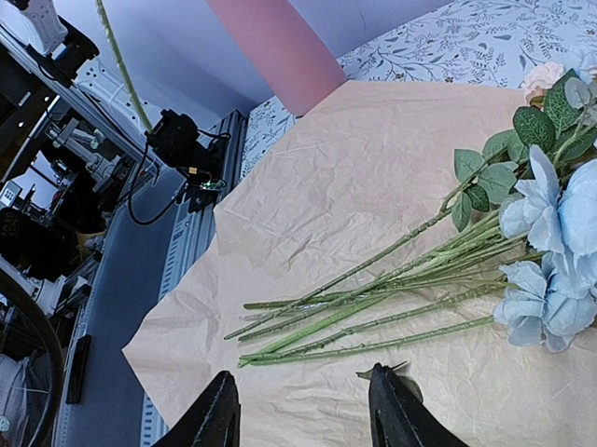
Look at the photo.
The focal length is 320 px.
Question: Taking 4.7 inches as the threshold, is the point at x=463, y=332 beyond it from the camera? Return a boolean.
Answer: true

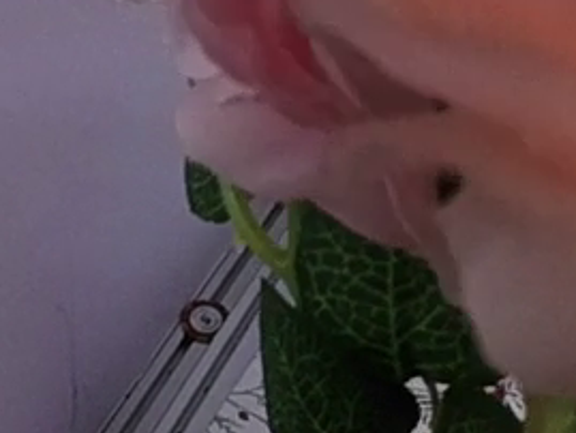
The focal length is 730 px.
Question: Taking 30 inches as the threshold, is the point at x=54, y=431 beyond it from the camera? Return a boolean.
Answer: false

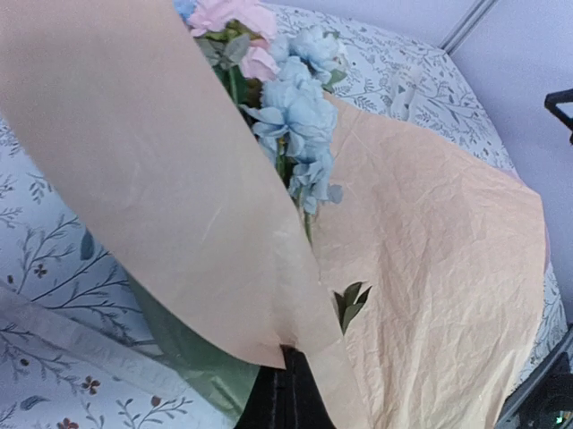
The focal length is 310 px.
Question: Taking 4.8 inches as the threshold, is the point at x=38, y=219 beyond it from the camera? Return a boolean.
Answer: true

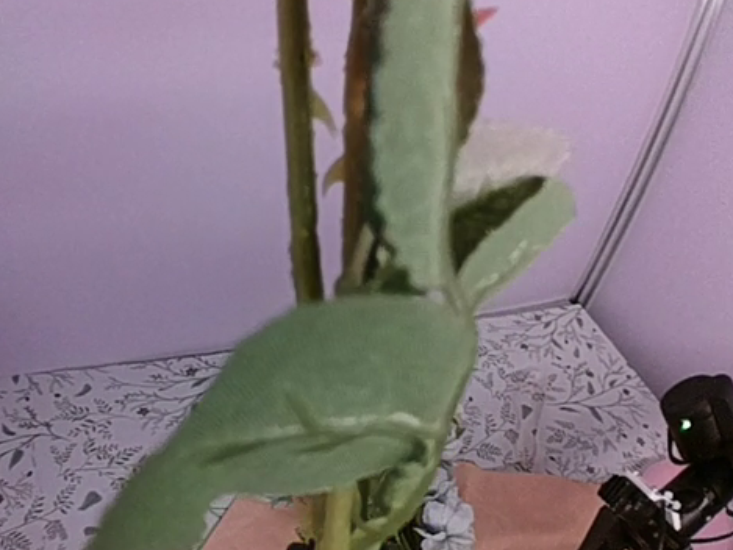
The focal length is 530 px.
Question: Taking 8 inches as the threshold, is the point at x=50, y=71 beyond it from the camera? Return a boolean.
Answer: true

